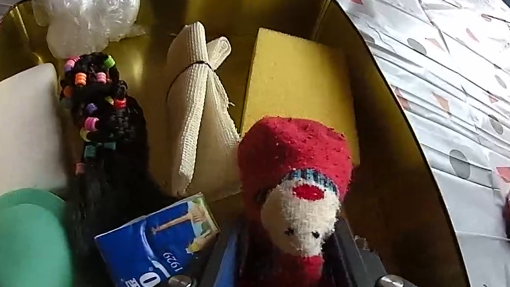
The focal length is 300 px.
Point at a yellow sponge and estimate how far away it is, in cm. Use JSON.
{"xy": [298, 76], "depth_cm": 18.6}
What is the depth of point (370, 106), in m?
0.193
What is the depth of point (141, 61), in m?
0.200
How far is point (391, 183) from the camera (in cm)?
17.6
